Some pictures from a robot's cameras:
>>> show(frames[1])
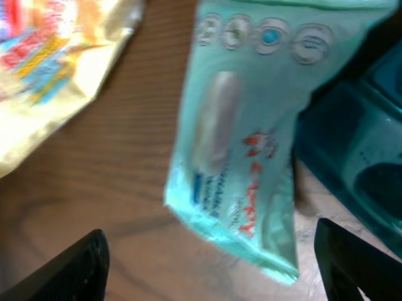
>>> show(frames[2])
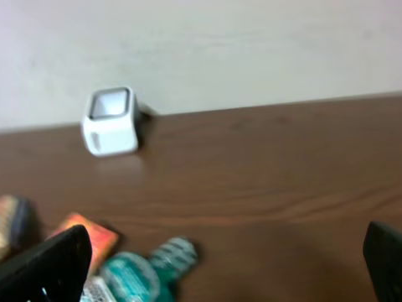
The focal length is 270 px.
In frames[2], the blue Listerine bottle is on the left.
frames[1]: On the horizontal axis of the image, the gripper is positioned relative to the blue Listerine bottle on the left.
